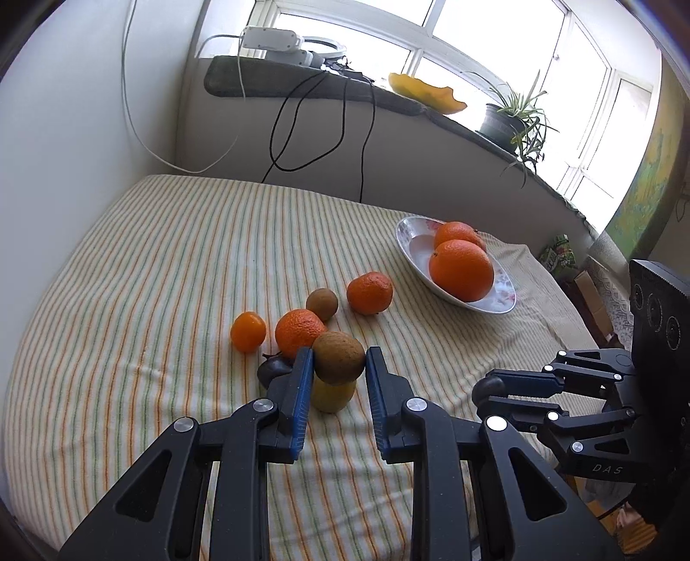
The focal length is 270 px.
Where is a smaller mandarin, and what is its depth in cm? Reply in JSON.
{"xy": [248, 331], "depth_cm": 15.7}
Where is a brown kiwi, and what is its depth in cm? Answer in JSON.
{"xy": [339, 357], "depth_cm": 11.4}
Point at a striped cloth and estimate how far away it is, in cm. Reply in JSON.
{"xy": [151, 268], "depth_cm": 19.1}
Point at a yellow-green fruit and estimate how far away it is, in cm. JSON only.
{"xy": [333, 397], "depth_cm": 14.3}
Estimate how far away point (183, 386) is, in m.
0.134
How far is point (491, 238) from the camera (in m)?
0.483
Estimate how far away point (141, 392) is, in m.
0.117
